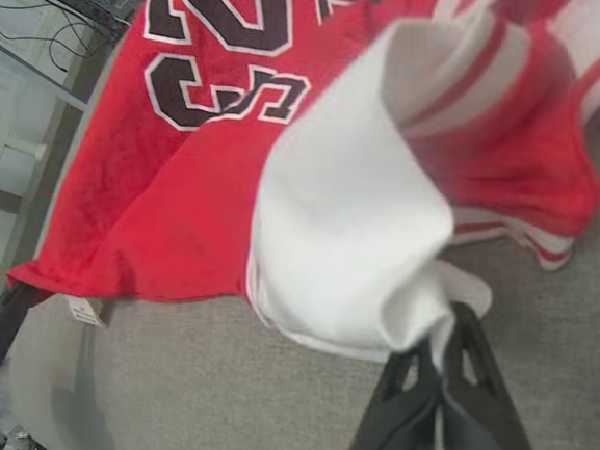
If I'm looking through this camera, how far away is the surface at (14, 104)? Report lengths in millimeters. 2183 millimeters
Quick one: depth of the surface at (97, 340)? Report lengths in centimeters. 39.1 centimeters
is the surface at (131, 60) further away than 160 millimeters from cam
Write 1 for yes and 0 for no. 1
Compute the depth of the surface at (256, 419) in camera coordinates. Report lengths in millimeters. 218 millimeters
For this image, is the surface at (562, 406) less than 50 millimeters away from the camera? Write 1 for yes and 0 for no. 0
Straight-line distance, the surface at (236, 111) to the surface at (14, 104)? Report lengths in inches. 85.7 inches
